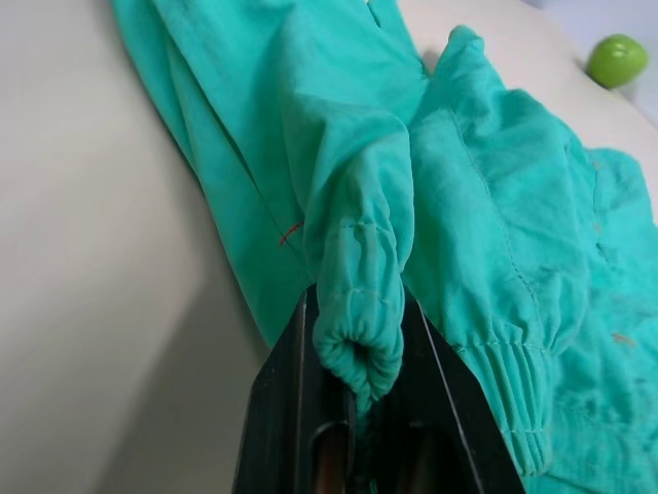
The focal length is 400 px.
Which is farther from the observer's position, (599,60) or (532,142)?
(599,60)

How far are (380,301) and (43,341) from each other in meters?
0.087

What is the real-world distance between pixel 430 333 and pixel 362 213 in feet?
0.078

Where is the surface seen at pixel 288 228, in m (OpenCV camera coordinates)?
(-0.012, -0.004, 0.119)

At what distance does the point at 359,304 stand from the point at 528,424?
0.212 ft

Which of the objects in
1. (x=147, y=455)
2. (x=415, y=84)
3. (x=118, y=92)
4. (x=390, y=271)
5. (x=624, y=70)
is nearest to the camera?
(x=390, y=271)

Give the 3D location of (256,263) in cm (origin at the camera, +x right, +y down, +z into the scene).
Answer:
(-2.1, 0.6, 11.8)

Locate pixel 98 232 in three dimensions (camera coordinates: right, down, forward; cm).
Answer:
(-6.8, -0.3, 11.9)

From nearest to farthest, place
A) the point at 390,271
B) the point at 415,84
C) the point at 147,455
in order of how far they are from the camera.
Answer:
the point at 390,271 → the point at 147,455 → the point at 415,84

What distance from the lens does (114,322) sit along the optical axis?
10.7 cm

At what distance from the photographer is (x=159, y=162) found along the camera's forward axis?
143 millimetres

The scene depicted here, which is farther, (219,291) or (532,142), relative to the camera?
(532,142)

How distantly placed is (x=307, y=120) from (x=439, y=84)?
0.137m

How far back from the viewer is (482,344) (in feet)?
0.315

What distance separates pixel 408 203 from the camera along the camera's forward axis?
8.5cm

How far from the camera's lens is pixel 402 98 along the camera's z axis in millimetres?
208

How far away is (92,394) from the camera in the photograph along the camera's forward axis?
3.77 inches

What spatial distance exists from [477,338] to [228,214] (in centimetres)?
8.0

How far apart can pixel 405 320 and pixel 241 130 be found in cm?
9.8

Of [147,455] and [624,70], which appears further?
[624,70]

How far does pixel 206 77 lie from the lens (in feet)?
0.476

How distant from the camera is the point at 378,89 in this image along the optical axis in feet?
0.659

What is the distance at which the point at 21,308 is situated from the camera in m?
0.100
